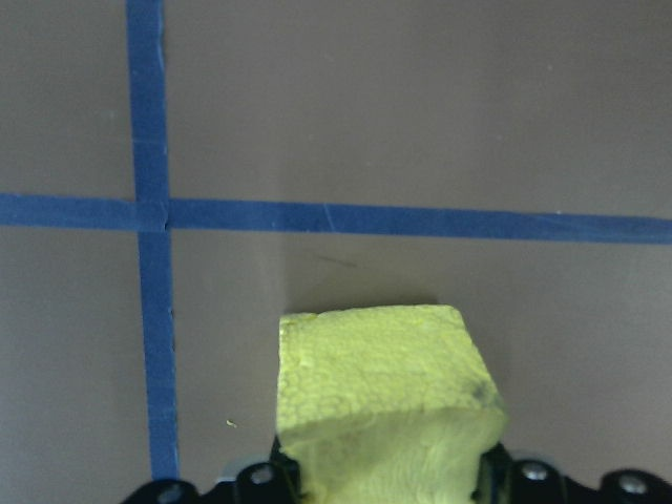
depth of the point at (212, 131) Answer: around 0.151 m
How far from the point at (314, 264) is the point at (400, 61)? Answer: around 0.071 m
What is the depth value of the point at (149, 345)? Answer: around 0.170 m
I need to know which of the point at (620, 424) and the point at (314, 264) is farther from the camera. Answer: the point at (620, 424)
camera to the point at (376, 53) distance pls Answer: around 0.148 m
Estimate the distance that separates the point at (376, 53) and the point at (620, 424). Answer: around 0.179 m
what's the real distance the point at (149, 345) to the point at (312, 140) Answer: around 0.091 m
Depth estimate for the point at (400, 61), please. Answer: around 0.150 m
